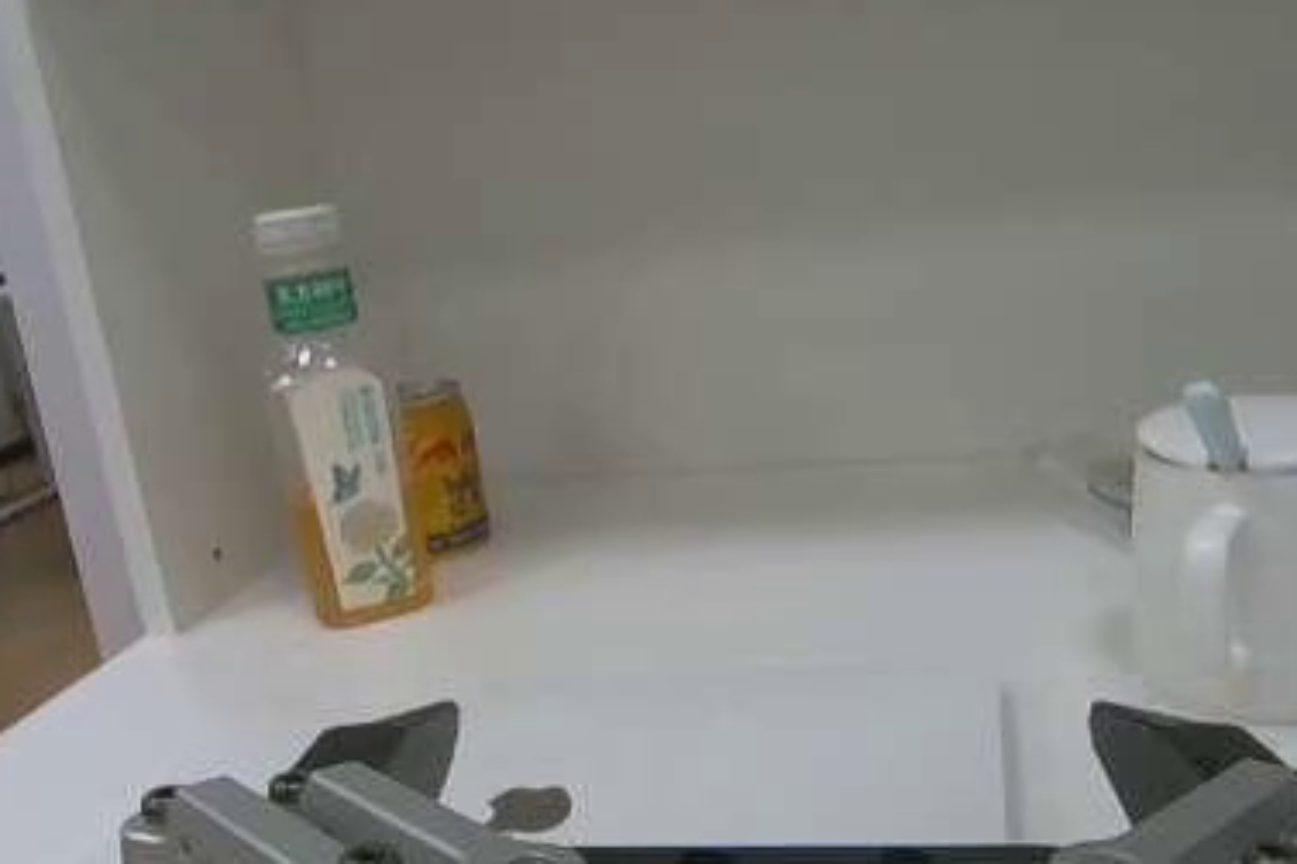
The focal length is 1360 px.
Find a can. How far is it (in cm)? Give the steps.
Location: (445, 466)
Endpoints: (430, 386), (455, 549)
Span in pixels = √((455 - 430)² + (549 - 386)²) = 165 px
Physical span ≈ 9.2 cm
Depth = focal length × physical span / span in pixels = 1360 × 9.2 / 165 = 75.8 cm
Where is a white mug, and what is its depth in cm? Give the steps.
Location: (1264, 552)
Endpoints: (1267, 397), (1267, 721)
Span in pixels = 721 - 397 = 324 px
Physical span ≈ 11.6 cm
Depth = focal length × physical span / span in pixels = 1360 × 11.6 / 324 = 48.7 cm
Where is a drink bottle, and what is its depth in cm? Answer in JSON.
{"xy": [345, 459], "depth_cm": 64.6}
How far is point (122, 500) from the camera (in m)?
0.670
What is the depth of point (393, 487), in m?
0.660
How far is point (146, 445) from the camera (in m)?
0.673
